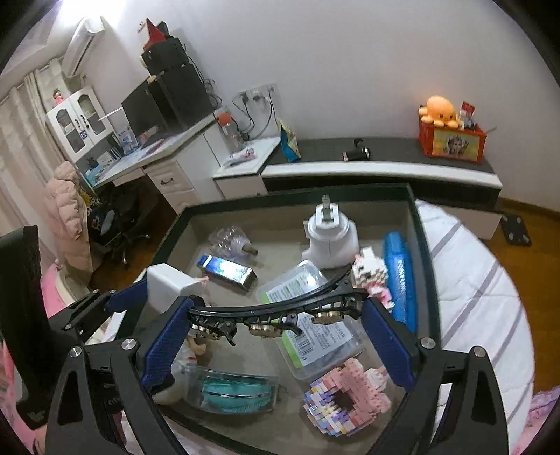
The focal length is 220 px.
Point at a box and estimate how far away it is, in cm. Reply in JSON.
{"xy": [425, 245], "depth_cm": 13.3}
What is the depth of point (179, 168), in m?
0.937
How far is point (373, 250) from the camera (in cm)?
20.5
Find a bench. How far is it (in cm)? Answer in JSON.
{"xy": [385, 165], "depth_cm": 78.2}
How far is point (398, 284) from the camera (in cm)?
15.9
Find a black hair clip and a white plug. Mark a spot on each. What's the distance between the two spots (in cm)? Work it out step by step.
Black hair clip: at (280, 312), depth ≈ 10.0 cm
White plug: at (329, 235), depth ≈ 18.0 cm
Gap across the image ≈ 5.8 cm
Depth gap = 18.0 − 10.0 = 8.0 cm
Total distance = √(gap across the image² + depth gap²) = √(5.8² + 8.0²) = 9.9 cm
